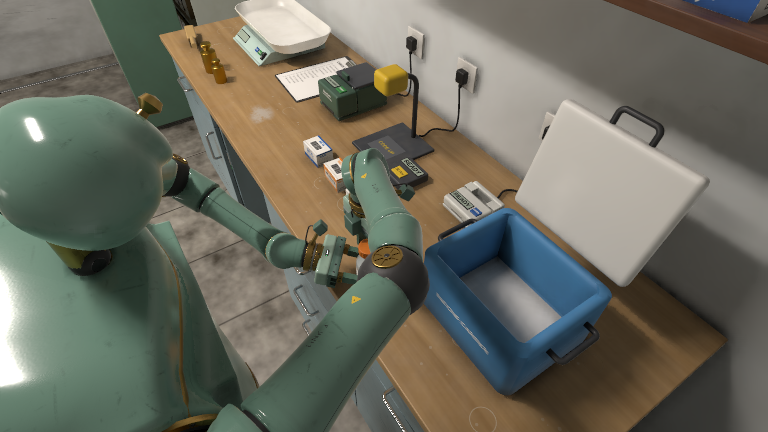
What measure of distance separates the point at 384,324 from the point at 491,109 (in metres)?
0.988

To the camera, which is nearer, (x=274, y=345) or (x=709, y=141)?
(x=709, y=141)

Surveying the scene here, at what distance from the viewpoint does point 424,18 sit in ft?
4.658

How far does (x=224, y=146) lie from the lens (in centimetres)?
188.6

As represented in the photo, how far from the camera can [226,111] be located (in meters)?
1.566

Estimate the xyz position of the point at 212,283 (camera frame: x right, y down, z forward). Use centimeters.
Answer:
(-77.9, 30.7, 202.8)

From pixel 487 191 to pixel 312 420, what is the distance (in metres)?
0.919

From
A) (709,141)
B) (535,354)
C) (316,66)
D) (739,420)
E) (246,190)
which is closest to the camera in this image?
(535,354)

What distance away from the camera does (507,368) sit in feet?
2.629

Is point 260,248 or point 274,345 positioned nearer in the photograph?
point 260,248

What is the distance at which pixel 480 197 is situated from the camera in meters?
1.250

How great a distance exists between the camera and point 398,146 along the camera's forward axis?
140.7 cm

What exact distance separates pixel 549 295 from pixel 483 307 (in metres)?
0.242

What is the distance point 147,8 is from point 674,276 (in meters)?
2.683

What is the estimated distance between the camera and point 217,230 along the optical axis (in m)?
2.253

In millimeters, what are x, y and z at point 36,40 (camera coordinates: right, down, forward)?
(-2533, -1279, 3252)

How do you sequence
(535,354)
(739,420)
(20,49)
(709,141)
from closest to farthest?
(535,354) < (709,141) < (739,420) < (20,49)

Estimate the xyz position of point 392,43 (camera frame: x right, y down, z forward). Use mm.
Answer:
(31, -632, 1634)

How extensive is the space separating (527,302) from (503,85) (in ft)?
1.999

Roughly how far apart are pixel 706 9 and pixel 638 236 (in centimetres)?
37.6

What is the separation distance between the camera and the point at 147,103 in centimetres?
42.4

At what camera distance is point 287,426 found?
397 millimetres

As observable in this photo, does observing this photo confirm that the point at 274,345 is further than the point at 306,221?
Yes
